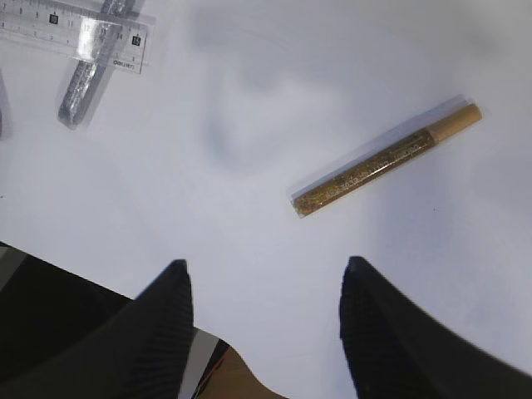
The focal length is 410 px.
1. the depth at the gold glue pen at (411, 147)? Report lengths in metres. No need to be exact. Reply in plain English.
The camera sees the gold glue pen at (411, 147) at a depth of 0.26 metres.
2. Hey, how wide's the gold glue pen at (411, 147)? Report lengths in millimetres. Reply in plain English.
The gold glue pen at (411, 147) measures 13 millimetres across.
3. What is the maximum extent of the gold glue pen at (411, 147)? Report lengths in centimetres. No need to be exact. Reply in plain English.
At full length, the gold glue pen at (411, 147) measures close to 13 centimetres.
